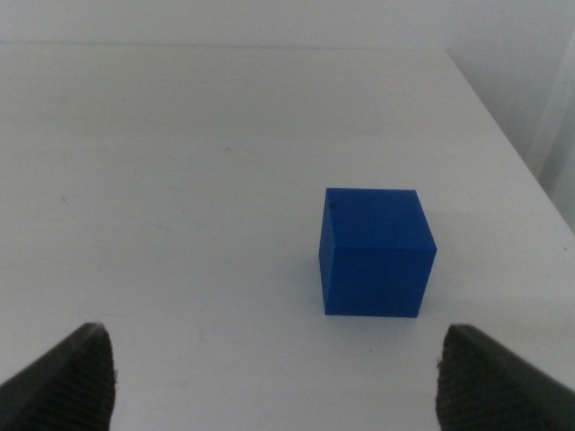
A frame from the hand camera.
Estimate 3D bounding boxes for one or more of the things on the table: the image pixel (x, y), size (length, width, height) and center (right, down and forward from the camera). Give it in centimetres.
blue cube: [377, 248], [5.5, 4.6, 5.5], [4.5, 2.3, 30.9] cm

